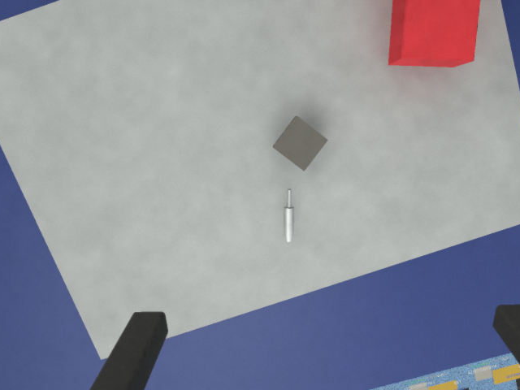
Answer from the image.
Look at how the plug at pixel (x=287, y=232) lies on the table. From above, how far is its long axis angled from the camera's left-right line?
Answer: 90°
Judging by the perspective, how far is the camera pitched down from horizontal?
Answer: 79°
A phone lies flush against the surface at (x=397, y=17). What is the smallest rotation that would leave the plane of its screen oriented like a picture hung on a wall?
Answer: 0°
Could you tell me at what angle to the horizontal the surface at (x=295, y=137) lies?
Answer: 0°
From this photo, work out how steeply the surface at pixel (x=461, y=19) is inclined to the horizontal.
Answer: 0°
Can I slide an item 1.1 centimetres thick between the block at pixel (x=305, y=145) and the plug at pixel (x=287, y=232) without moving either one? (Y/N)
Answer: Y
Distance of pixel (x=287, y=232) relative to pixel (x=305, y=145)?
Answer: 8.9 centimetres
